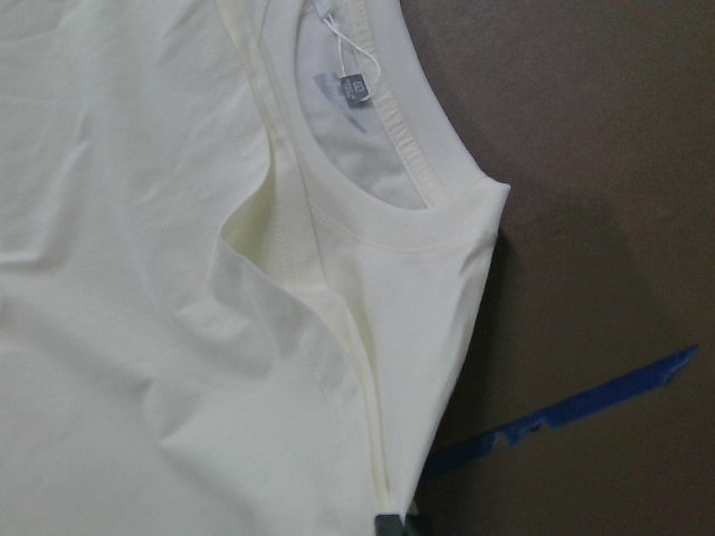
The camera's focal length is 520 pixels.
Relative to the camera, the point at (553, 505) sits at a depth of 22.8 cm.
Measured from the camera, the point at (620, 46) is 22.8 cm away.
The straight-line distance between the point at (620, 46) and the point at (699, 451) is 17.7 cm.
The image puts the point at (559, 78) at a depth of 23.4 cm.
